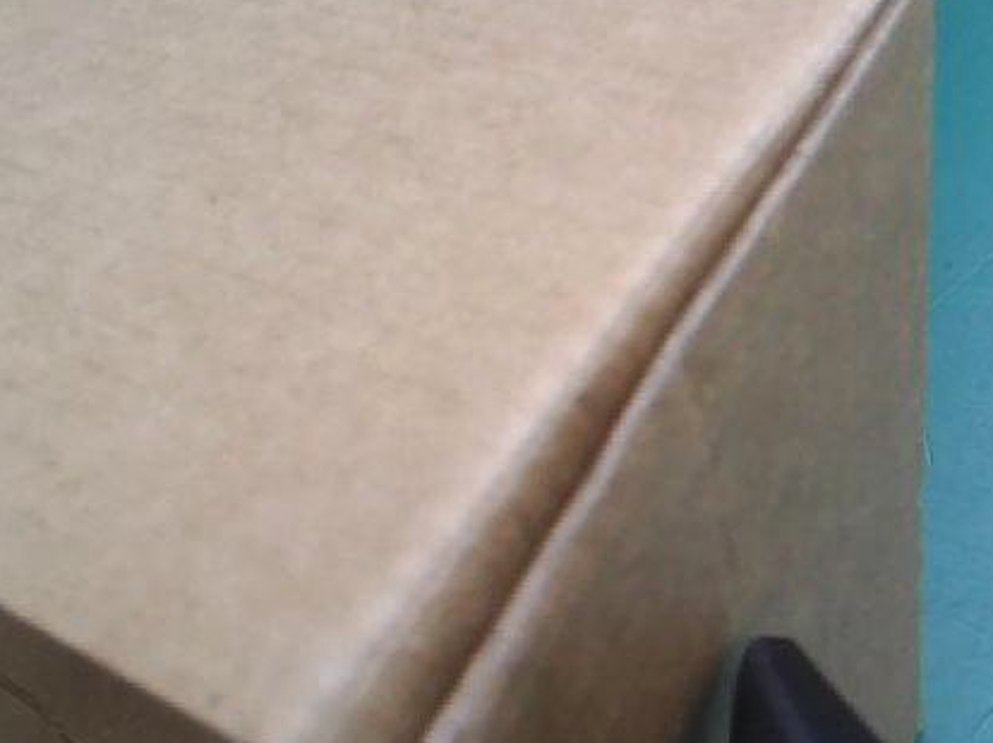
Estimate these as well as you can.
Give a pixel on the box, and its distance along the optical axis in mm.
column 301, row 252, 96 millimeters
